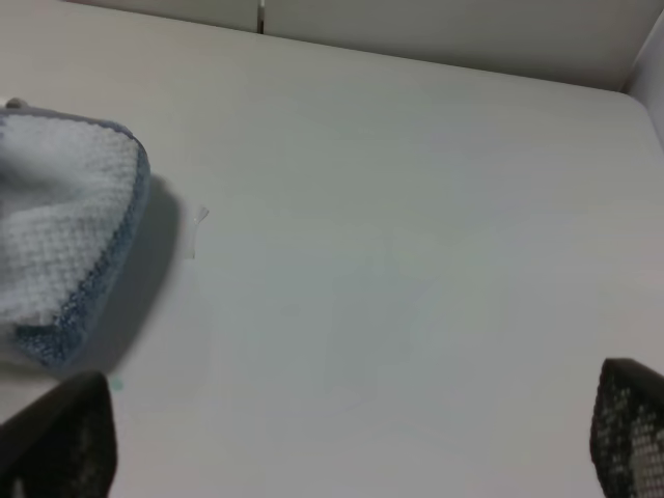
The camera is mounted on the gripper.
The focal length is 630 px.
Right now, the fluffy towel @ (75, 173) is 34.3 cm from the gripper tips.
